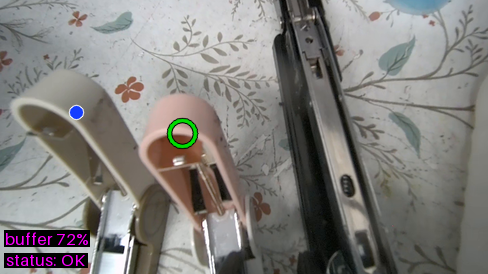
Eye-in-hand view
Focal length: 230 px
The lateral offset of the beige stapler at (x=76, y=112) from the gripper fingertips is 2.3 in to the left.
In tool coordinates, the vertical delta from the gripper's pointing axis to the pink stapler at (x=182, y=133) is 2.3 in up.
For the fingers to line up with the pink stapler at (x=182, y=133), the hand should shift 0.9 in to the left.
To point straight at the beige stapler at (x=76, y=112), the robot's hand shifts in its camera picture up.
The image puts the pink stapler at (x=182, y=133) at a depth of 2.4 in.
